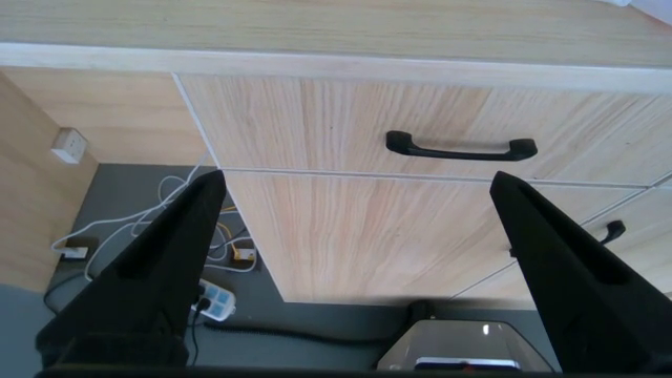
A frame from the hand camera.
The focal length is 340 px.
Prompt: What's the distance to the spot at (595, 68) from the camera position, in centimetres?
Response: 22.5 centimetres

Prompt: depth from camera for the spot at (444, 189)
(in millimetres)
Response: 370 millimetres

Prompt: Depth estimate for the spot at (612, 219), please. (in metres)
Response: 0.433 metres

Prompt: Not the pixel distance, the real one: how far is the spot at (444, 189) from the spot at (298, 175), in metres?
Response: 0.154 metres

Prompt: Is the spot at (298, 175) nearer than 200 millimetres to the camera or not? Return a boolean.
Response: false

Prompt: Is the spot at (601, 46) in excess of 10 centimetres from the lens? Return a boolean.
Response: true

